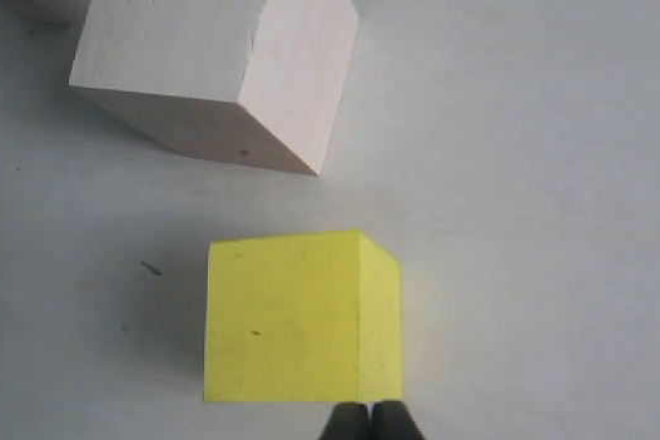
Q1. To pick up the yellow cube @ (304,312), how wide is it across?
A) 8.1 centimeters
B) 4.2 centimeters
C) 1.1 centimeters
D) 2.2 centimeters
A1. A

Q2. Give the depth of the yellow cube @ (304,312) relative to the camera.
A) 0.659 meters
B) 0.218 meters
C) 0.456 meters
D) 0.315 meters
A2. B

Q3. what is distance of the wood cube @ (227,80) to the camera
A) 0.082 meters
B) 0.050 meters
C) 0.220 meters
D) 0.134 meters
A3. C

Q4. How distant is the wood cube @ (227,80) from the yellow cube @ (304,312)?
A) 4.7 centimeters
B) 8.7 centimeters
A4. B

